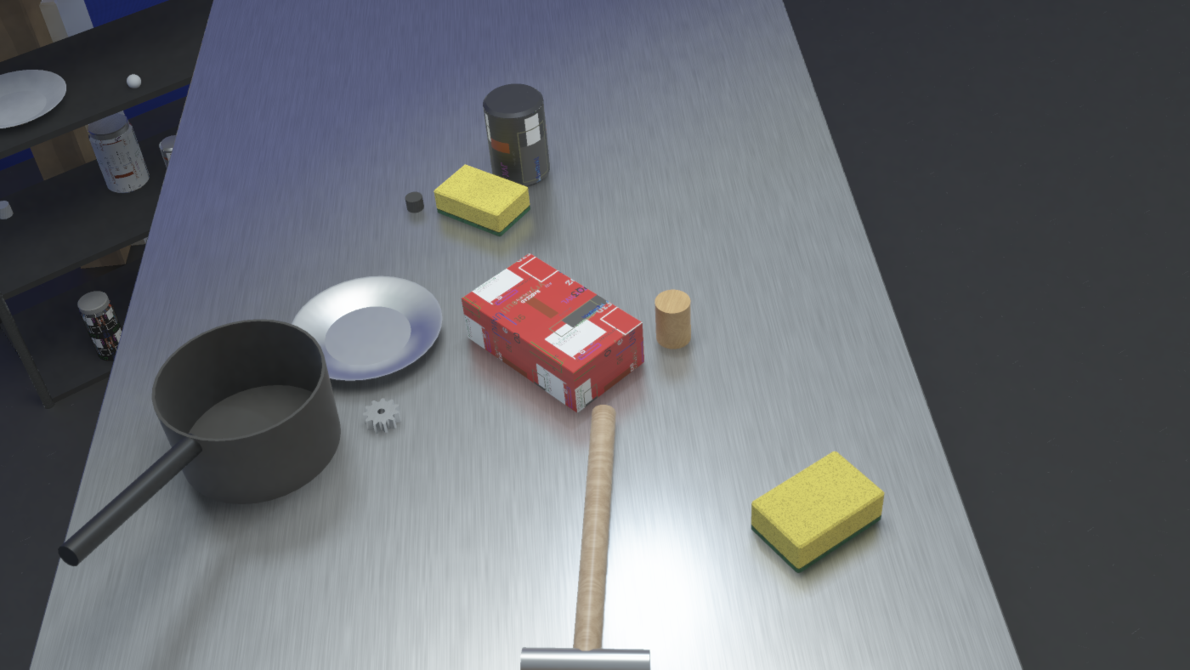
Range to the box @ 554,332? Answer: 1.39m.
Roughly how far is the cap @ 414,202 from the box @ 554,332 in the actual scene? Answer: 0.35m.
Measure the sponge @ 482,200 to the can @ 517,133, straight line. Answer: 0.09m.
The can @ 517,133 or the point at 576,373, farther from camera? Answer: The can @ 517,133.
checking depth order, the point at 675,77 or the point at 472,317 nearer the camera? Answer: The point at 472,317.
